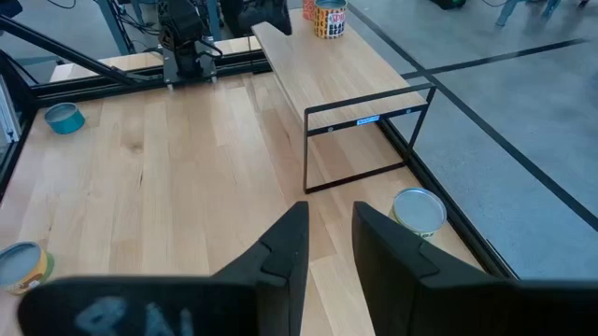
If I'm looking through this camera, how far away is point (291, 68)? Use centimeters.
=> 52.7 centimeters
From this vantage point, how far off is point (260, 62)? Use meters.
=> 0.782 meters
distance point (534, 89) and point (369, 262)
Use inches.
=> 111.1 inches
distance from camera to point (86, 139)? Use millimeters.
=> 619 millimeters
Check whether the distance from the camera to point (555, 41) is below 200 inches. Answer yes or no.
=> yes
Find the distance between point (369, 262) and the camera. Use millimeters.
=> 85 millimeters
